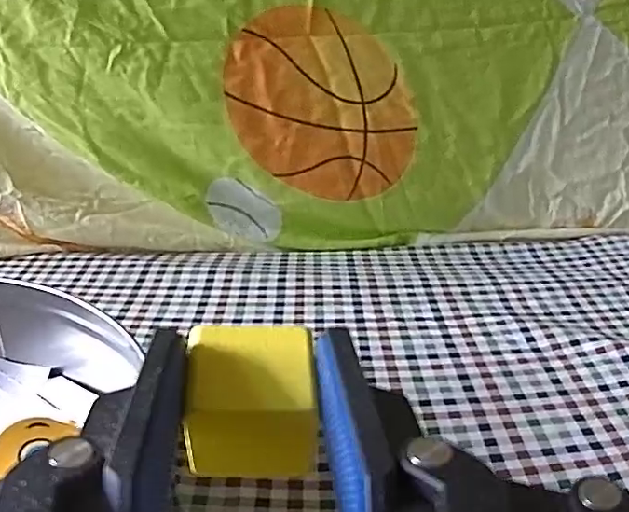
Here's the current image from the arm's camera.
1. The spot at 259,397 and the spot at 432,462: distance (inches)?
Around 1.8 inches.
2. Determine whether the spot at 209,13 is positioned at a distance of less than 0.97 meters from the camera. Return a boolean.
true
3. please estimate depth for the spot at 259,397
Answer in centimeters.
That's 11.6 centimeters.
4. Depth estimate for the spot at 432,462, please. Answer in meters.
Close to 0.081 meters.
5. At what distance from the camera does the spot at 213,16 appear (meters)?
Depth: 0.393 meters.
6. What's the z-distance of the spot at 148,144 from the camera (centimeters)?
Depth: 43.7 centimeters.
